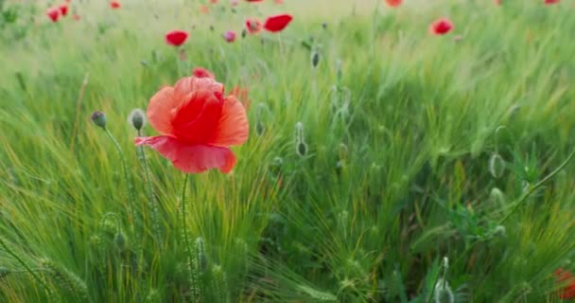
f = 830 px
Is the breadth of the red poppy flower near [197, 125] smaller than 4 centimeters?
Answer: Nope.
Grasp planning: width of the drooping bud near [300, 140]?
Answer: About 1 centimeter.
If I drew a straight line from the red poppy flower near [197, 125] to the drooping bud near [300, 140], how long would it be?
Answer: About 20 centimeters.
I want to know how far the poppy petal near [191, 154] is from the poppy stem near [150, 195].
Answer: About 10 centimeters.
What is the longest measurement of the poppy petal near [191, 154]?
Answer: About 7 centimeters.
